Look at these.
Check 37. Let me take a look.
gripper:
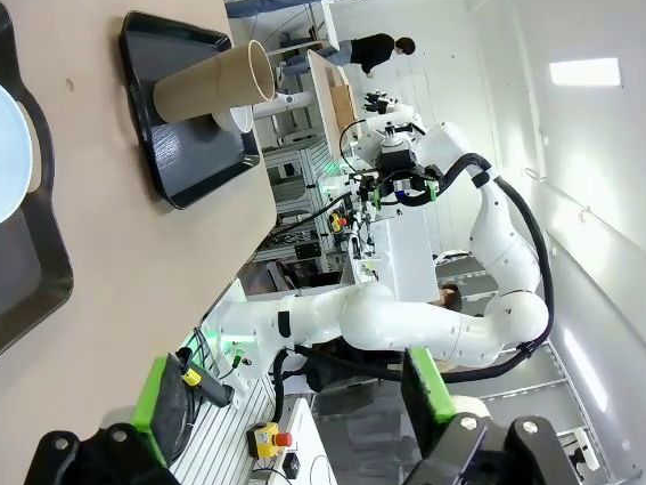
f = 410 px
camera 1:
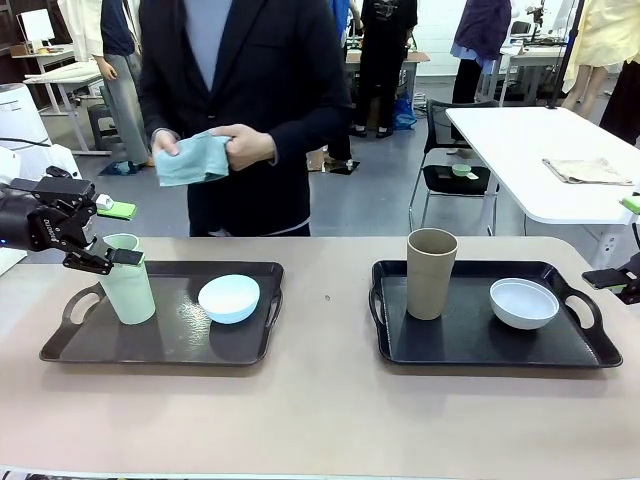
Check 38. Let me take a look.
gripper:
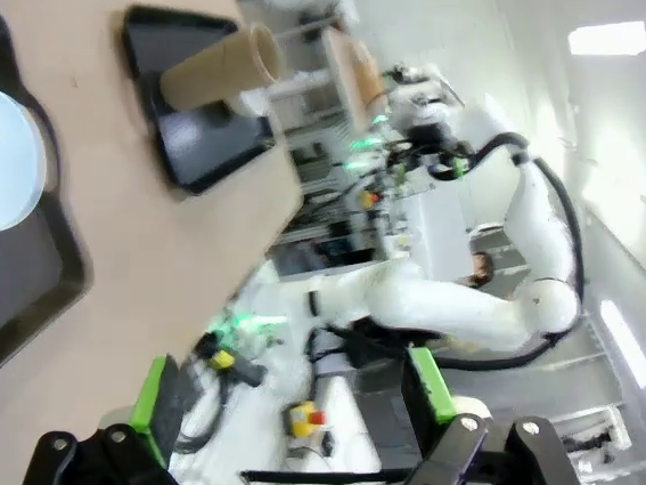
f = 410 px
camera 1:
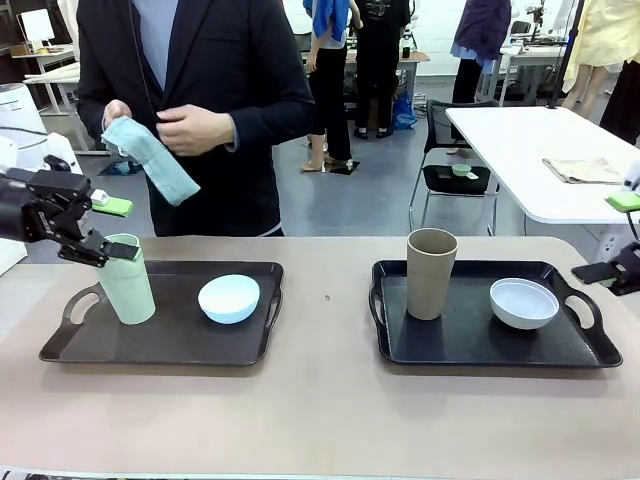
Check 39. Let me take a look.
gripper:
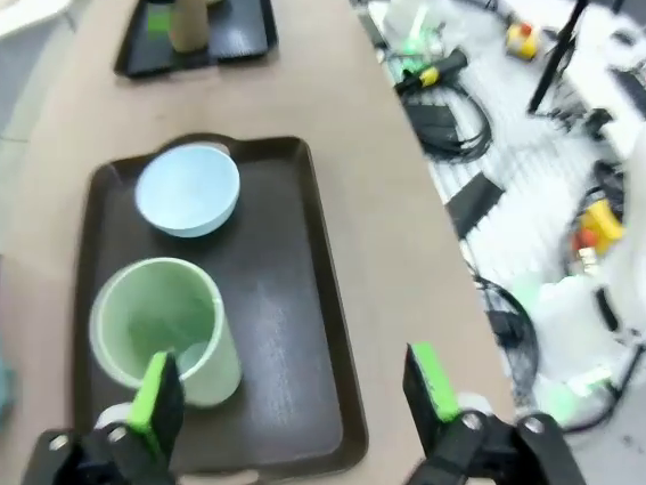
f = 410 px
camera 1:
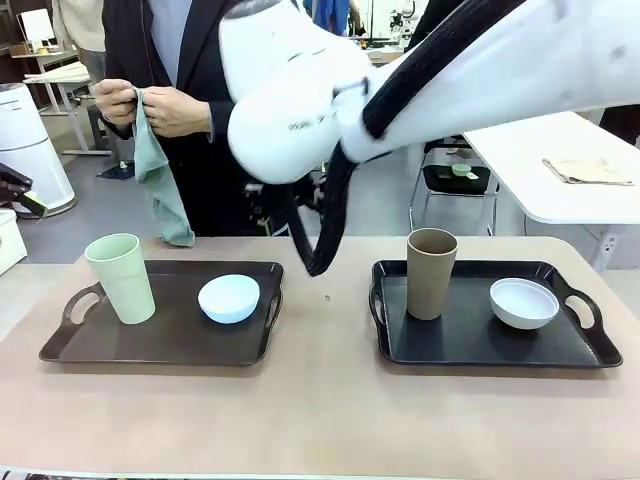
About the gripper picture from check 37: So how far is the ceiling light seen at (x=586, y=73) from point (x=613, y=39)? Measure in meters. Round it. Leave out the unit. 0.5
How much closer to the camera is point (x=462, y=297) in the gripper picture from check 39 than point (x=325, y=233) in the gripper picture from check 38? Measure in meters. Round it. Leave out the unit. 2.0
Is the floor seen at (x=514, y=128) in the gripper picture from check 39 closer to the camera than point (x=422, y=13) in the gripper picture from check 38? yep
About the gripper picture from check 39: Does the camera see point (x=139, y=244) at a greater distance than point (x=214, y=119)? nope
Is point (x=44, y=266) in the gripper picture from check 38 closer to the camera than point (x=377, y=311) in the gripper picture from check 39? yep
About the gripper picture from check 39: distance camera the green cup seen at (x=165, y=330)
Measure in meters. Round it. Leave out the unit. 0.3
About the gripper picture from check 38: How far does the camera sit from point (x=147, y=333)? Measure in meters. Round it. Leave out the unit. 0.4
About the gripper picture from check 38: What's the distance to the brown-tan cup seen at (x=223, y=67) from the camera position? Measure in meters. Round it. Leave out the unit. 0.5
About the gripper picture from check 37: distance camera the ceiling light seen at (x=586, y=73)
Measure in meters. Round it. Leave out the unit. 2.4
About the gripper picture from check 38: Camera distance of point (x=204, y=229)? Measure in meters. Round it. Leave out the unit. 0.6
